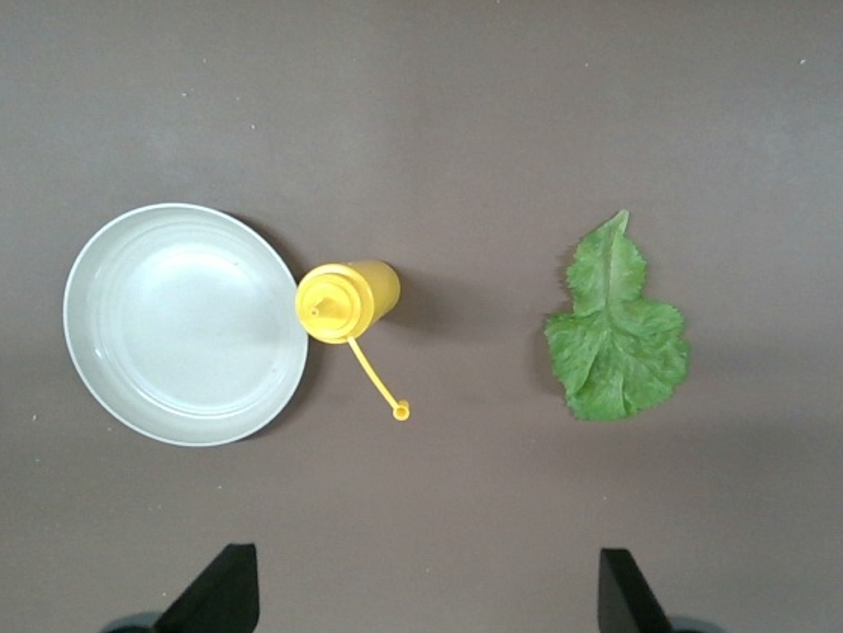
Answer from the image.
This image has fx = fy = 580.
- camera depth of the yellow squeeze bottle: 0.335 metres
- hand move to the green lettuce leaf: right by 0.132 metres, then up by 0.025 metres, then forward by 0.315 metres
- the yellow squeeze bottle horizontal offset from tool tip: left by 0.062 metres
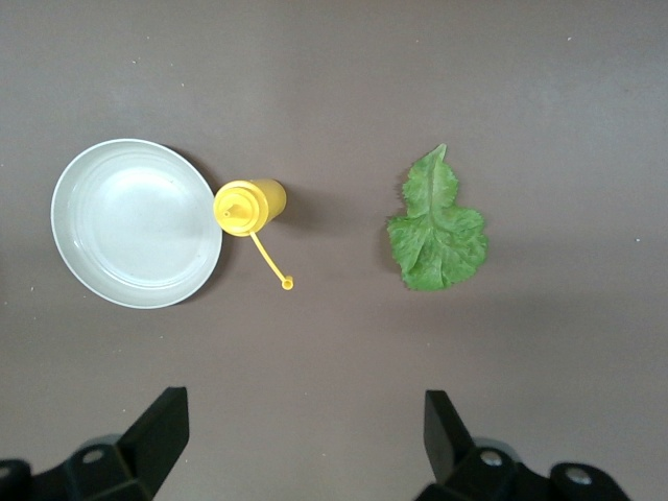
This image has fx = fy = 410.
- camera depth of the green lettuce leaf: 0.475 metres
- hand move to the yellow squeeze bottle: left by 0.063 metres, then up by 0.079 metres, then forward by 0.179 metres
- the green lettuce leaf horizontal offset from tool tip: right by 0.135 metres
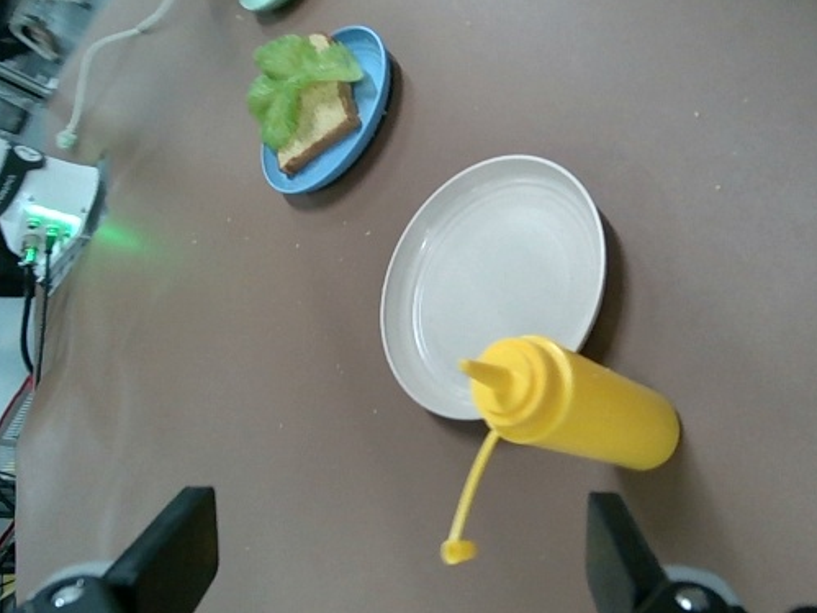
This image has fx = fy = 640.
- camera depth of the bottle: 0.258 metres
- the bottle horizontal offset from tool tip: right by 0.049 metres
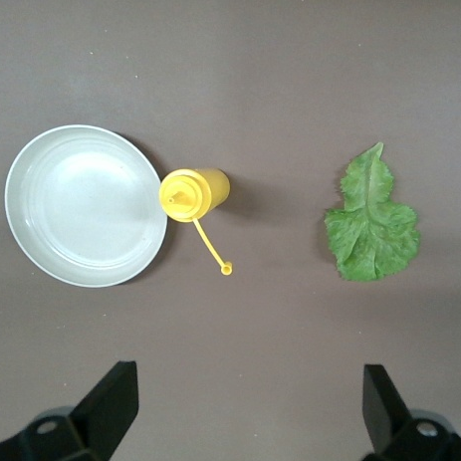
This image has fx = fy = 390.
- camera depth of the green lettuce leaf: 0.475 metres
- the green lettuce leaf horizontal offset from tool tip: right by 0.129 metres
